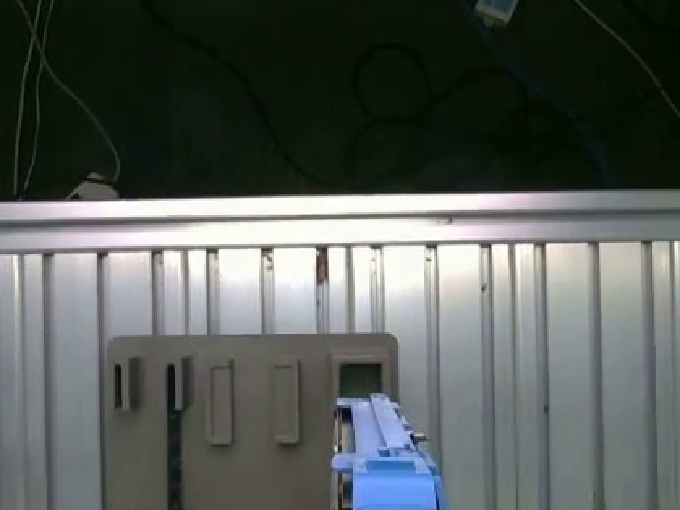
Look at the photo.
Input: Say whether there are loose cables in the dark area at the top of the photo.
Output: Yes, there are.
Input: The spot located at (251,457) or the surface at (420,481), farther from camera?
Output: spot located at (251,457)
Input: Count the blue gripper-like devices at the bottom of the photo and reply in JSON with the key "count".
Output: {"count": 1}
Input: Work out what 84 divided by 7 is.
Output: 12
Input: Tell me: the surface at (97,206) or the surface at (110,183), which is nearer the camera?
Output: surface at (97,206)
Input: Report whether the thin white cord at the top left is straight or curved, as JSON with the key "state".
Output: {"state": "curved"}
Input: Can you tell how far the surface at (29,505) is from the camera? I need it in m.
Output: 0.45
